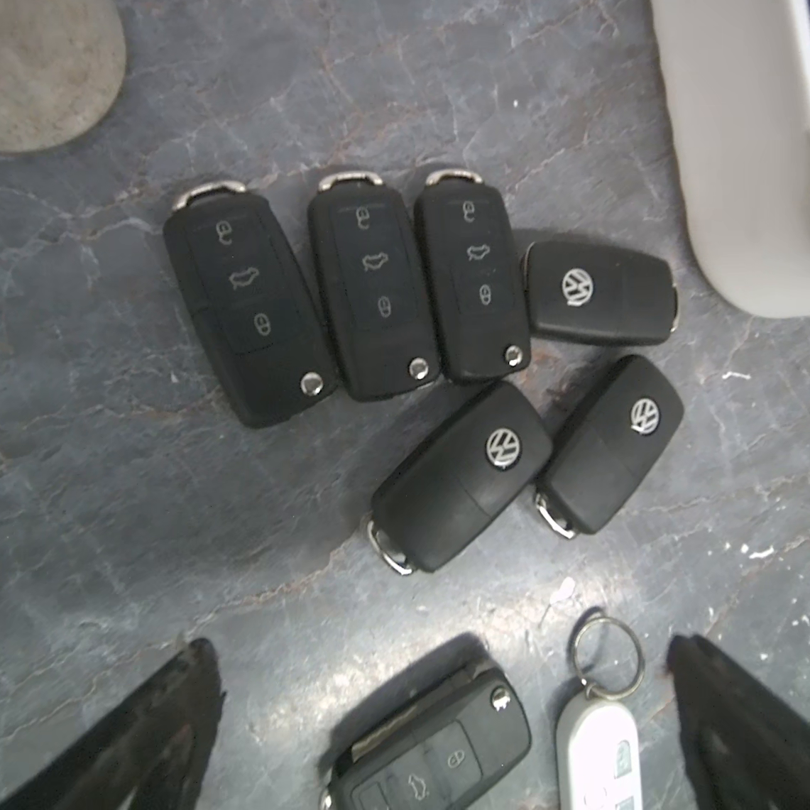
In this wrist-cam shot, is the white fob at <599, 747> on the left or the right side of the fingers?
Right
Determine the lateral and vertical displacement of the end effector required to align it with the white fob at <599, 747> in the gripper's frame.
Right by 5.6 centimeters; down by 9.8 centimeters
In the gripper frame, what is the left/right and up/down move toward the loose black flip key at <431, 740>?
Left by 0.4 centimeters; down by 7.3 centimeters
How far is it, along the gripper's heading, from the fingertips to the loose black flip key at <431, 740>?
2.5 centimeters
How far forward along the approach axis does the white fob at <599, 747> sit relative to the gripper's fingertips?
3.7 centimeters
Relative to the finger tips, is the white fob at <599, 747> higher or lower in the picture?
Lower
